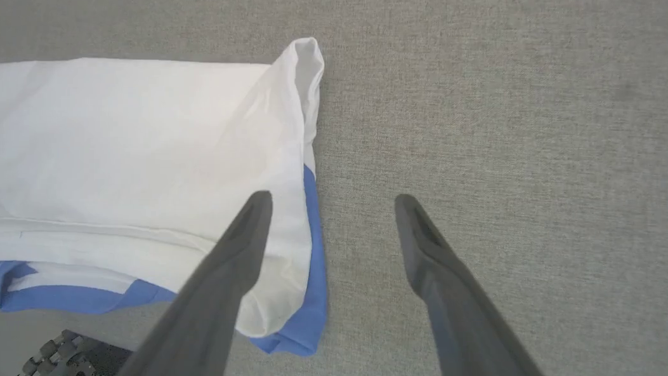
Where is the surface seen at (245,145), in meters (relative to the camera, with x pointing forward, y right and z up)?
(0.187, -0.053, 0.026)

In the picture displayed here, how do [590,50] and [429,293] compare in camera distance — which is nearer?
[429,293]

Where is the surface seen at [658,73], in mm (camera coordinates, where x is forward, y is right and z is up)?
(159, 169, 60)

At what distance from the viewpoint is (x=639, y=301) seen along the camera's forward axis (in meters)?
0.15

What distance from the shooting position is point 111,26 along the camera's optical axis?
239mm

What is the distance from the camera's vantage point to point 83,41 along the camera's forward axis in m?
0.24

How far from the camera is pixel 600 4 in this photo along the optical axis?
16.9 cm

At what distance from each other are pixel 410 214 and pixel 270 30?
174 mm

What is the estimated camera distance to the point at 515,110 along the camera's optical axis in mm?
173

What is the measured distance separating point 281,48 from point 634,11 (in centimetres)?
20.3

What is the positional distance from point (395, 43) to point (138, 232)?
205mm

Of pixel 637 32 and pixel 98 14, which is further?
pixel 98 14

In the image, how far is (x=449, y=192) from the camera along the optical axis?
17.8 cm

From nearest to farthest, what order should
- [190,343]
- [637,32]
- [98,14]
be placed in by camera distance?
[190,343] → [637,32] → [98,14]

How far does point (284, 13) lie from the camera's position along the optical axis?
0.21 metres

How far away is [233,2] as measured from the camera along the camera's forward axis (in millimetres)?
216

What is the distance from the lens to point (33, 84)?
0.24 meters

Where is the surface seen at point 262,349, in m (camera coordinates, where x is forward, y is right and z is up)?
(0.189, -0.042, -0.096)

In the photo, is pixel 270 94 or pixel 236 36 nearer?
pixel 270 94

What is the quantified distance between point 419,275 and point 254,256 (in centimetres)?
4.5

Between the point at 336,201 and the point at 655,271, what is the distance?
0.531ft

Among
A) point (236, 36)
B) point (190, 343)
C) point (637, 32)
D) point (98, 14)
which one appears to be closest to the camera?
point (190, 343)
